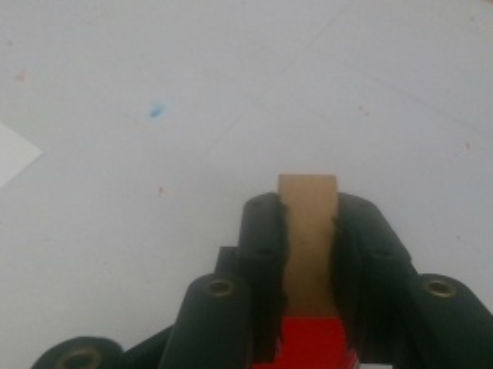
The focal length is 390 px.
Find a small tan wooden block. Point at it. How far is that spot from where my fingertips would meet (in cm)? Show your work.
Where the fingertips would meet: at (305, 238), depth ≈ 11.2 cm
Small tan wooden block: at (308, 193), depth ≈ 11.0 cm
Forward = object depth − fingertip depth = 11.0 − 11.2 = -0.2 cm
Right of the fingertips ≈ 0.1 cm
Down from the fingertips ≈ -1.3 cm
Total distance = √(forward² + right² + down²) = √((-0.2)² + 0.1² + (-1.3)²) = 1.3 cm
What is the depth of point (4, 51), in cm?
26.6
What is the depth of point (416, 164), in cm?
24.9
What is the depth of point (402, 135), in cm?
26.0
